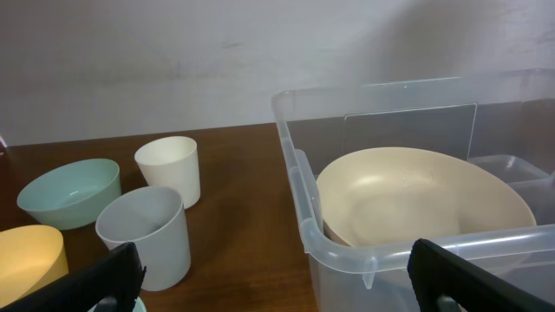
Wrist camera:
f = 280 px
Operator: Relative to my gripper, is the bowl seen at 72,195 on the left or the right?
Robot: Left for the bowl seen at 72,195.
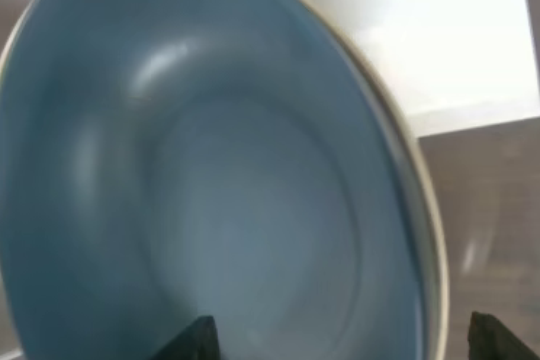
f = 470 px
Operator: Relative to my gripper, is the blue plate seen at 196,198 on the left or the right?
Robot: Left for the blue plate.
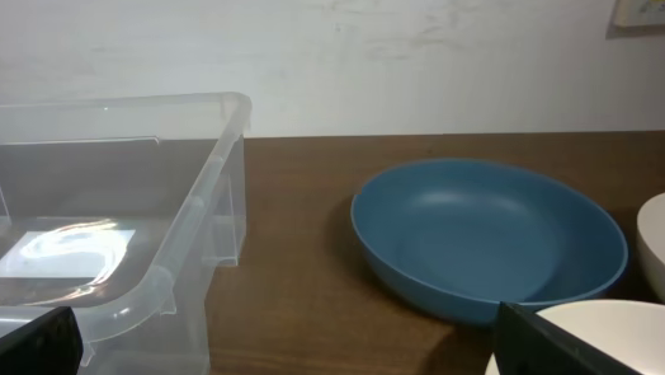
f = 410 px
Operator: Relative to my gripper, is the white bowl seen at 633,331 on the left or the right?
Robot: Right for the white bowl seen at 633,331.
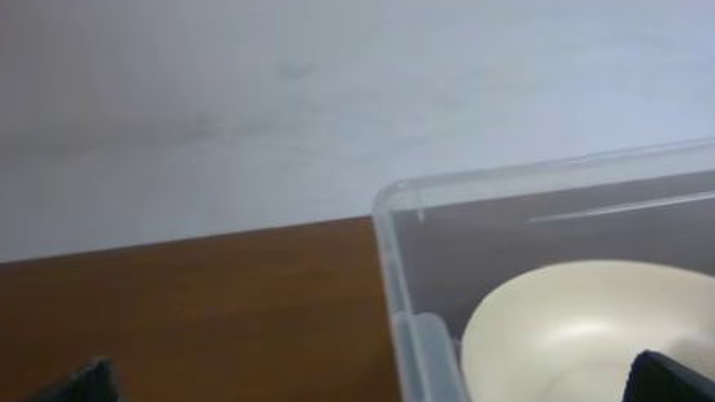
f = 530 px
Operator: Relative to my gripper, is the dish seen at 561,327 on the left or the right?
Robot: Right for the dish seen at 561,327.
